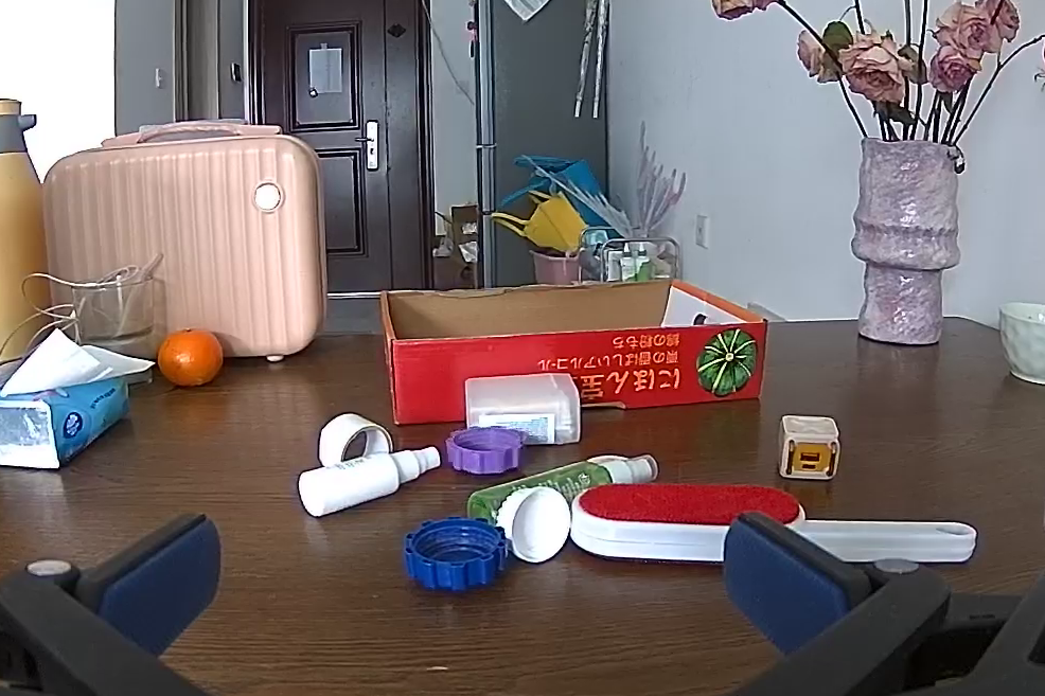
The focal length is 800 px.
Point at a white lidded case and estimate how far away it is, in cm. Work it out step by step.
Pixel: (520, 409)
Edges: (464, 409), (580, 409)
Apparent span = 580 - 464 = 116 px
Actual span ~ 8.4 cm
Depth = focal length * actual span / apparent span = 800 * 8.4 / 116 = 57.9 cm
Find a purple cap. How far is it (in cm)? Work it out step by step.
Pixel: (480, 451)
Edges: (445, 450), (521, 450)
Apparent span = 521 - 445 = 76 px
Actual span ~ 5.1 cm
Depth = focal length * actual span / apparent span = 800 * 5.1 / 76 = 53.7 cm
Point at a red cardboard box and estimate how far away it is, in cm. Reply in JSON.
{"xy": [572, 360], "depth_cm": 63.5}
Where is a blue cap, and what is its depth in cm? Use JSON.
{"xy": [458, 552], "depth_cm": 40.8}
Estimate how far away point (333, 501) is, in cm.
46.9
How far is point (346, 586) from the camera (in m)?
0.394
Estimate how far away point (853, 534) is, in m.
0.377
